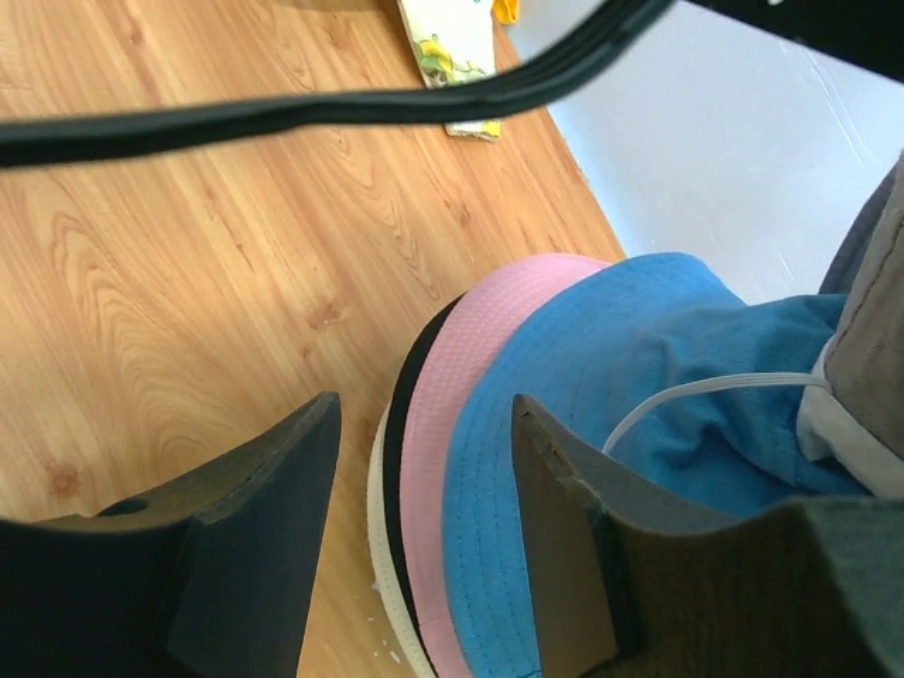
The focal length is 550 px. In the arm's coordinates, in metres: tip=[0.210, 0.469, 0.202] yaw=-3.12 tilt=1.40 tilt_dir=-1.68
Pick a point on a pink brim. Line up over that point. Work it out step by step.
Pink brim: pixel (490, 311)
Going straight down, the gripper lands at: (209, 507)
Offset right in the picture ~ 0.090 m
Offset up in the picture ~ 0.095 m
Picture right, in the arm's axes = (cos(yaw), sin(yaw)) = (cos(-3.12), sin(-3.12)) = (-1.000, -0.022)
Picture up, in the arm's axes = (-sin(yaw), cos(yaw)) = (0.022, -1.000)
Move = offset right * picture right + offset up * picture up = 0.090 * (-1.000, -0.022) + 0.095 * (0.022, -1.000) = (-0.088, -0.097) m
Target = tip + move = (0.210, 0.469) + (-0.088, -0.097) = (0.122, 0.372) m
Length of the move = sqrt((-0.088)**2 + (-0.097)**2) = 0.131 m
Lined up to begin with (within 0.02 m)? 0.131 >= 0.02, so no
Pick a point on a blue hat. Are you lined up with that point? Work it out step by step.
Blue hat: pixel (651, 324)
Going straight down, the gripper lands at: (209, 507)
Offset right in the picture ~ 0.091 m
Offset up in the picture ~ 0.050 m
Picture right, in the arm's axes = (cos(yaw), sin(yaw)) = (cos(-3.12), sin(-3.12)) = (-1.000, -0.022)
Picture up, in the arm's axes = (-sin(yaw), cos(yaw)) = (0.022, -1.000)
Move = offset right * picture right + offset up * picture up = 0.091 * (-1.000, -0.022) + 0.050 * (0.022, -1.000) = (-0.090, -0.052) m
Target = tip + move = (0.210, 0.469) + (-0.090, -0.052) = (0.120, 0.417) m
Length of the move = sqrt((-0.090)**2 + (-0.052)**2) = 0.104 m
Lined up (within 0.02 m)? 0.104 >= 0.02, so no
